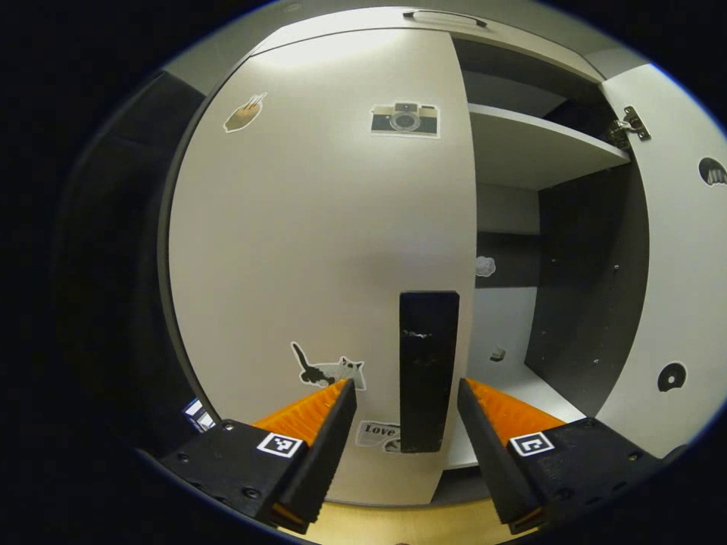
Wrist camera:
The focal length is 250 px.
- I'd like the distance from the camera to the point at x=516, y=225.
Options: 42.1 cm | 28.6 cm
- 42.1 cm
- Looking at this photo, would you say the point at x=354, y=246 is nearer to the camera than the point at x=565, y=224?
Options: Yes | No
- Yes
- Can you tell how far the point at x=366, y=154 is from the camera?
Options: 14.3 cm | 21.8 cm
- 14.3 cm
- Estimate the camera's range to the point at x=303, y=228.
Options: 15.3 cm | 9.7 cm | 38.1 cm | 24.2 cm
- 15.3 cm
- Give me the range from the camera to the point at x=278, y=372.
Options: 10.8 cm | 4.3 cm | 6.8 cm | 17.1 cm
- 17.1 cm
- So how far away from us is the point at x=488, y=269 in this picture?
Options: 43.7 cm | 27.2 cm
- 43.7 cm
- what's the real distance the point at x=488, y=269 to the point at x=366, y=154
Options: 12.4 cm | 22.1 cm | 39.5 cm | 6.9 cm
- 39.5 cm
- What is the distance between the point at x=516, y=225 and the point at x=565, y=224, measured point to point?
Options: 25.5 cm | 11.5 cm | 17.1 cm | 7.7 cm
- 11.5 cm
